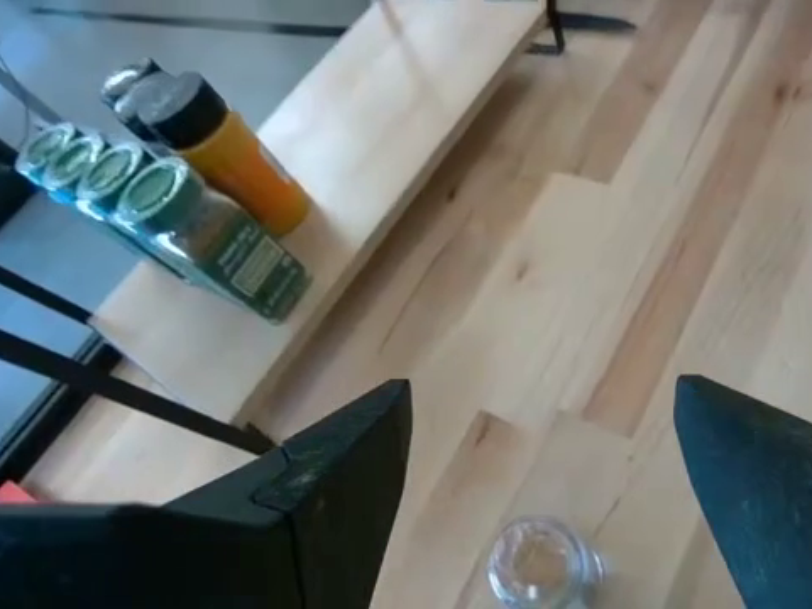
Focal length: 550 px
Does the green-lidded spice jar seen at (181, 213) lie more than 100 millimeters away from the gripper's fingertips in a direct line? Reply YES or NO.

YES.

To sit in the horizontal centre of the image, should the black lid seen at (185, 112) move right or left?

Right.

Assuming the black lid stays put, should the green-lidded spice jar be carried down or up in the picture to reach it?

Up.

